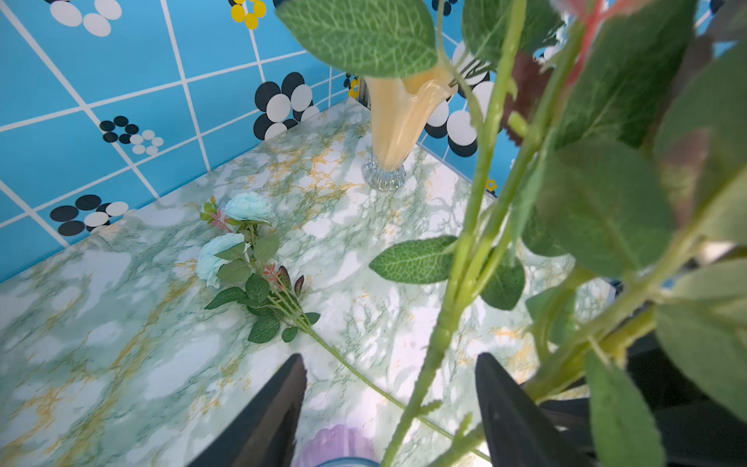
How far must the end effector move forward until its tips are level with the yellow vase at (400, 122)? Approx. 35.1 cm
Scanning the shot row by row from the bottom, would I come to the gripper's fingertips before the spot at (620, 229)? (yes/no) Yes
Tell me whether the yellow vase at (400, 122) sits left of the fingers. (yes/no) No
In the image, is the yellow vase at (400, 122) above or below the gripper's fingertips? Above
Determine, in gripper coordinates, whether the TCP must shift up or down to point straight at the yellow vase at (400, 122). Up
